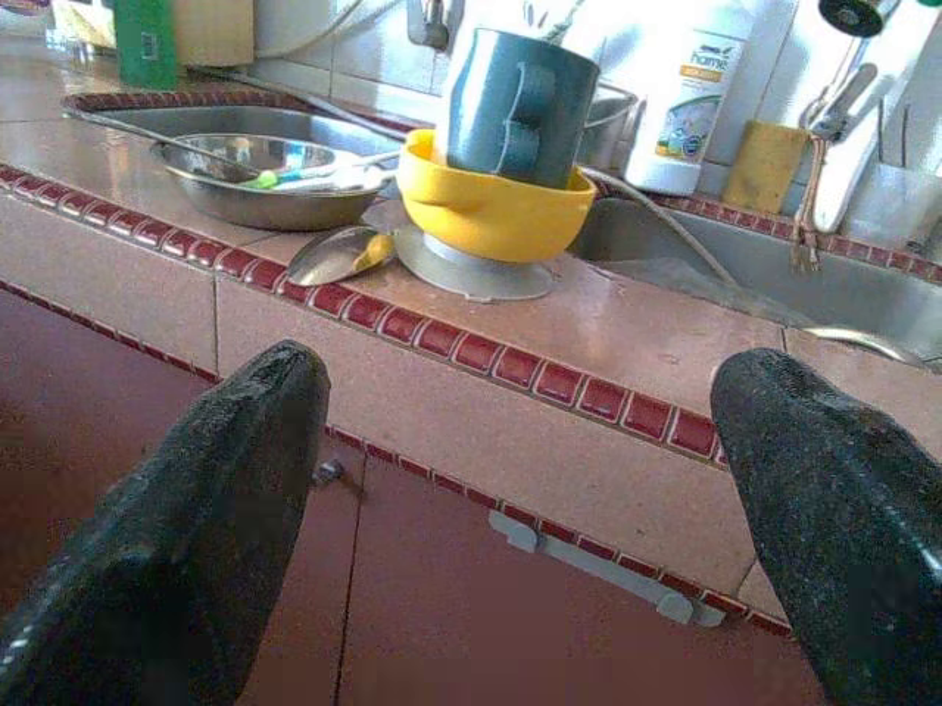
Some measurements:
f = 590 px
To grasp the blue mug at (521, 94), what opening width is needed? [inches] Return JSON.
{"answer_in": 3}
distance from camera to the yellow bowl at (492, 216)? [inches] Return JSON.
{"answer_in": 11}
